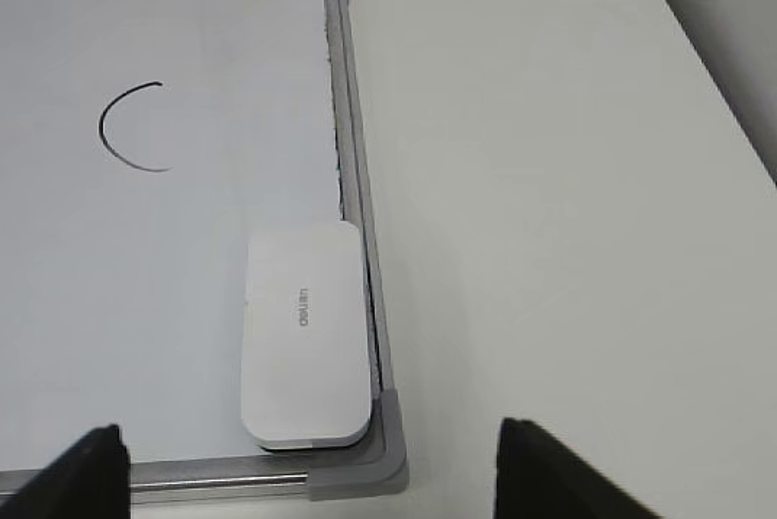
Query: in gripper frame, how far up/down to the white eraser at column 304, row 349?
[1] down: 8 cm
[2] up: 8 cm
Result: [1]
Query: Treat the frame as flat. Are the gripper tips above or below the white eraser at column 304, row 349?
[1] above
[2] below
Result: [2]
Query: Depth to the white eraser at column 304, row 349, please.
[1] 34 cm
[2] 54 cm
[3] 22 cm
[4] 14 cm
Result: [1]
